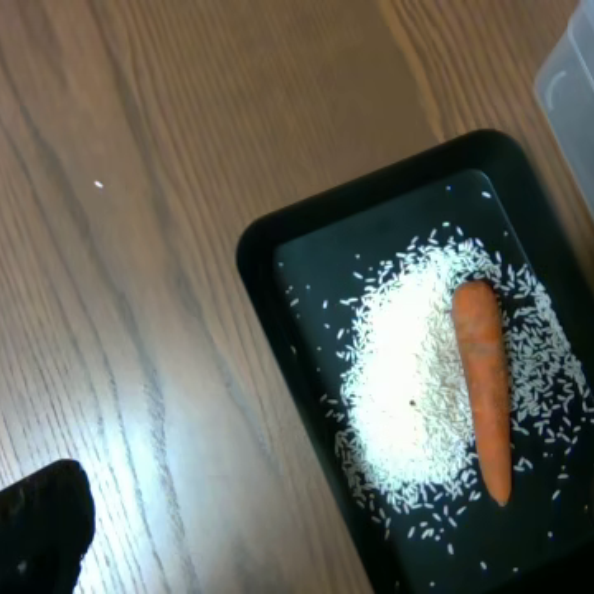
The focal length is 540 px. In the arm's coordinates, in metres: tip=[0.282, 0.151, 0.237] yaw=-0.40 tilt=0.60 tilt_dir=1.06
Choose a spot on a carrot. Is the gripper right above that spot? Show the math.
Carrot: at (477, 314)
Spot straight below the gripper: (309, 406)
Gap right in the image ≈ 0.101 m
Gap up in the image ≈ 0.057 m
Image right, in the arm's axes = (cos(yaw), sin(yaw)) = (cos(-0.40), sin(-0.40)) = (0.921, -0.389)
Image up, in the arm's axes = (-sin(yaw), cos(yaw)) = (0.389, 0.921)
Move = gap right × image right + gap up × image up = 0.101 × (0.921, -0.389) + 0.057 × (0.389, 0.921) = (0.115, 0.013) m
Target = tip + move = (0.282, 0.151) + (0.115, 0.013) = (0.397, 0.164) m
Distance to move = √(0.115² + 0.013²) = 0.116 m
Lined up (within 0.02 m)? 0.116 ≥ 0.02, so no
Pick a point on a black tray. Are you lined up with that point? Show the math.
Black tray: at (315, 241)
Spot straight below the gripper: (309, 406)
Gap right in the image ≈ 0.003 m
Gap up in the image ≈ 0.106 m
Image right, in the arm's axes = (cos(yaw), sin(yaw)) = (cos(-0.40), sin(-0.40)) = (0.921, -0.389)
Image up, in the arm's axes = (-sin(yaw), cos(yaw)) = (0.389, 0.921)
Move = gap right × image right + gap up × image up = 0.003 × (0.921, -0.389) + 0.106 × (0.389, 0.921) = (0.044, 0.096) m
Target = tip + move = (0.282, 0.151) + (0.044, 0.096) = (0.326, 0.247) m
Distance to move = √(0.044² + 0.096²) = 0.106 m
Lined up (within 0.02 m)? 0.106 ≥ 0.02, so no
